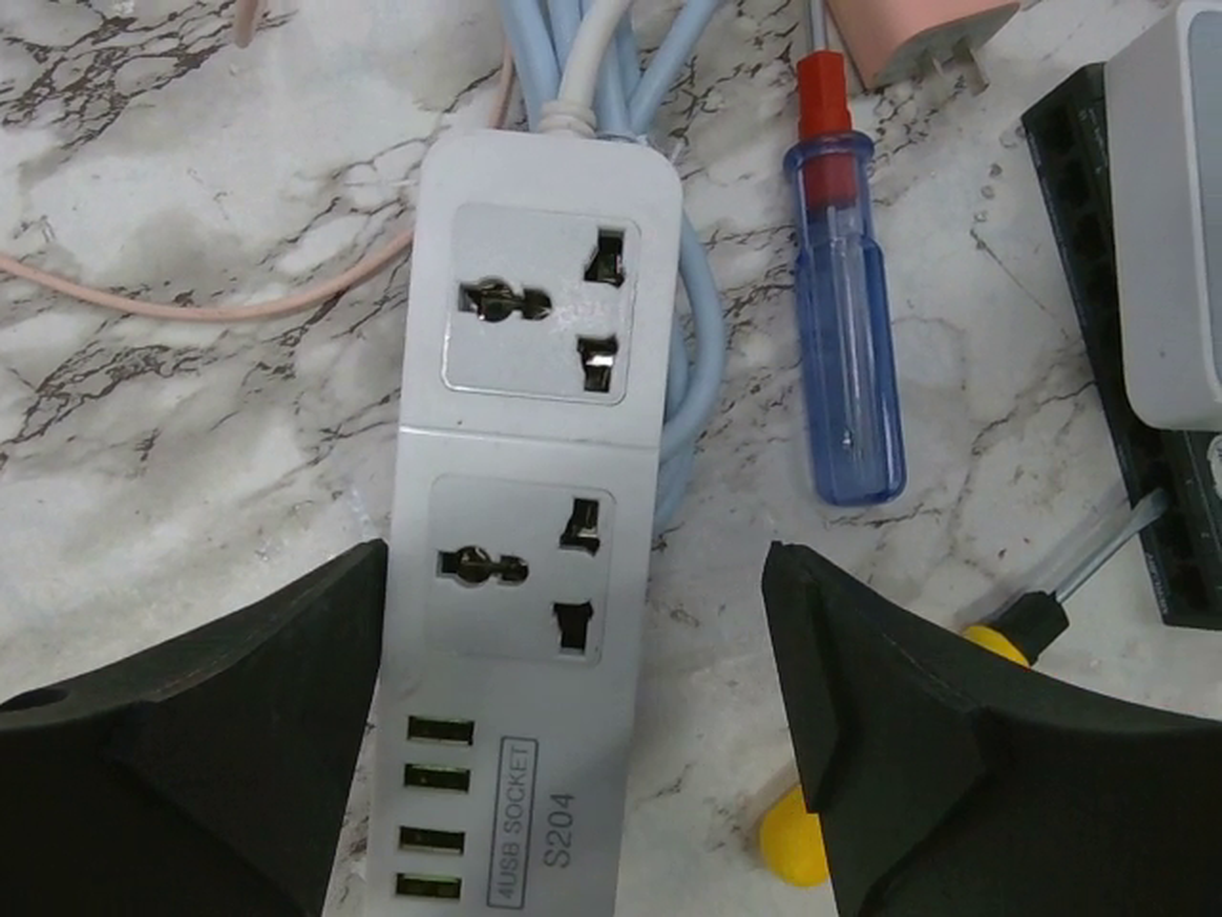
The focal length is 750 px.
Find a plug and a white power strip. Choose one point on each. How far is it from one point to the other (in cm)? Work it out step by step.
Plug: pixel (898, 39), depth ≈ 19.6 cm
White power strip: pixel (541, 310), depth ≈ 13.7 cm
Offset in the image plane ≈ 12.3 cm
Depth offset = 19.6 − 13.7 = 5.9 cm
Total distance = √(offset in the image plane² + depth offset²) = √(12.3² + 5.9²) = 13.6 cm
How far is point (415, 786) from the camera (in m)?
0.14
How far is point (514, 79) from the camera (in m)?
0.20
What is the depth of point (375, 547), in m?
0.14
